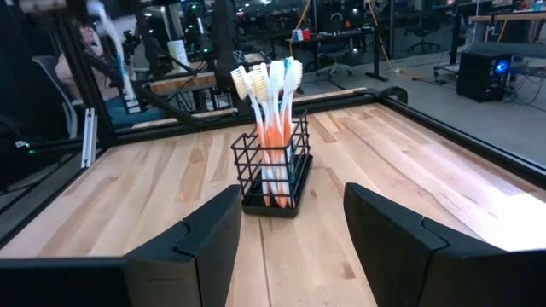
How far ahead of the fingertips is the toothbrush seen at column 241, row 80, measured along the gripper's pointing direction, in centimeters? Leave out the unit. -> 21.0
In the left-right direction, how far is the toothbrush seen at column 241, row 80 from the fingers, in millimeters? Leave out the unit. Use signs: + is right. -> -43
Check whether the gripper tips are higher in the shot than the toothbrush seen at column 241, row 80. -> no
